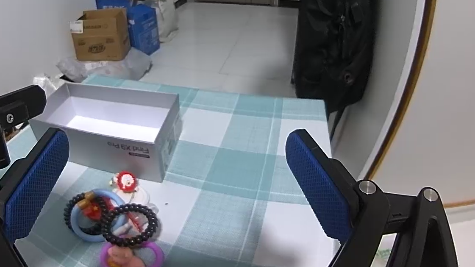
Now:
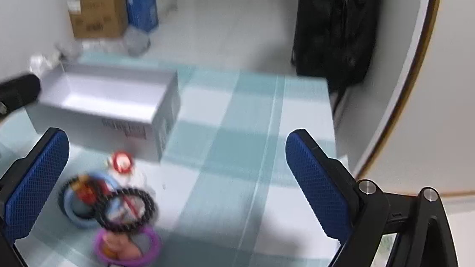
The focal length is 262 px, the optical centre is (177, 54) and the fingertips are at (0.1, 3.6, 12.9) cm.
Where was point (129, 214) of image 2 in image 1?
[132, 229]
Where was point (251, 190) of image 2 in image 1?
[250, 206]
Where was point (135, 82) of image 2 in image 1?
[138, 103]
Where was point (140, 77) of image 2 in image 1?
[143, 98]
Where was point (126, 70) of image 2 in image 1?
[129, 92]
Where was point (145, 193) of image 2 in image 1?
[148, 209]
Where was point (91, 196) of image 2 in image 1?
[96, 212]
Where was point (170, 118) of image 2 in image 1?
[172, 139]
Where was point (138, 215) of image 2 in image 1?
[142, 230]
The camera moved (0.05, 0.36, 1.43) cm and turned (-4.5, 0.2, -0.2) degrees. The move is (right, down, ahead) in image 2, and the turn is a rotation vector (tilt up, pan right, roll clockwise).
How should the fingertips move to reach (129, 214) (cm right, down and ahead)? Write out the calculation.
In image 1: (132, 229)
Lens distortion: too large to triangulate
Depth by eye ≈ 20.5 cm
Right of the camera ≈ -4.5 cm
Down from the camera ≈ 14.8 cm
From the fingertips = (right, down, depth) - fingertips = (-4.5, 14.8, 20.5) - (0.1, 3.6, 12.9) = (-4.6, 11.2, 7.6) cm
Between the fingers? no
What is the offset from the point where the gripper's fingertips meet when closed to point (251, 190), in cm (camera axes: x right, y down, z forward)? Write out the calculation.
In image 1: (250, 206)
Lens distortion: too large to triangulate
Depth by eye ≈ 22.4 cm
Right of the camera ≈ 7.3 cm
Down from the camera ≈ 13.3 cm
From the fingertips = (right, down, depth) - fingertips = (7.3, 13.3, 22.4) - (0.1, 3.6, 12.9) = (7.2, 9.7, 9.5) cm
Between the fingers? no
